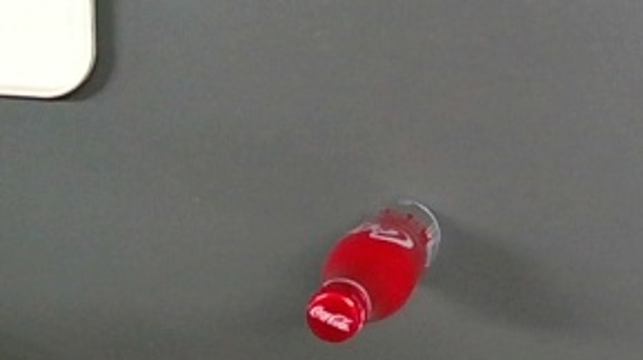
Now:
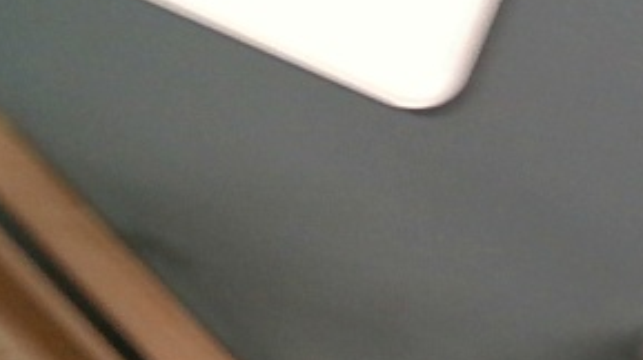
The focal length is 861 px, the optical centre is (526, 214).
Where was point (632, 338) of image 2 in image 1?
[353, 235]
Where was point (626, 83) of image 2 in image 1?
out of view
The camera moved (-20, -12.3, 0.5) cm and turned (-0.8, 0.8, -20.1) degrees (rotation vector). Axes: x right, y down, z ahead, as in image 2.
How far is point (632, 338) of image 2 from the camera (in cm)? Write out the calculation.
Match in image 1: (353, 235)
Lens distortion: small
Corrected for the turn = (353, 235) rotated by (0.8, -0.8, 20.1) degrees = (346, 160)
Parallax in x = 346 - 632 = -286 px
Pixels from centre = 346 - 526 = -180 px
Depth = (focal length * move right - pixels from centre * move ahead) / parallax = (861 * (-20) - (-180) * 0.5) / (-286) = (-17220 - (-90)) / (-286) = -17130 / (-286) = 59.9 cm
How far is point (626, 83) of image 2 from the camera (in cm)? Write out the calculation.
Match in image 1: out of view, so can't triangulate
Depth ~ 56.2 cm
